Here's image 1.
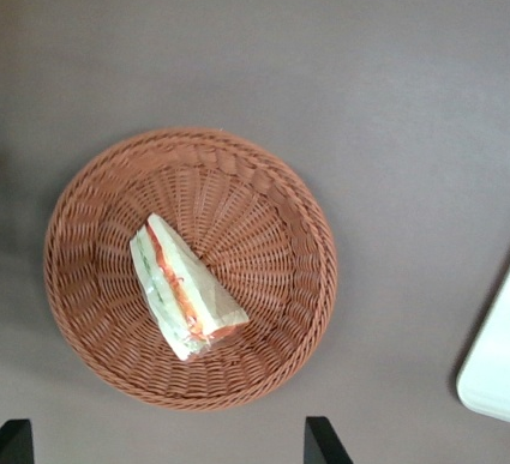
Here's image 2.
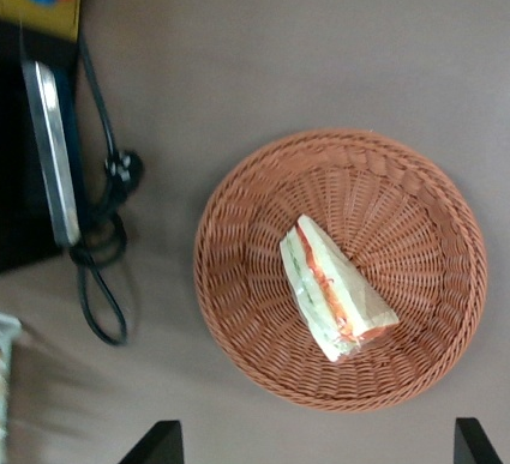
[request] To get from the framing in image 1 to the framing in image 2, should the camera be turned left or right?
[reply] Left.
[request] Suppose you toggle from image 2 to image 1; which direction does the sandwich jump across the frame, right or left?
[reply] Left.
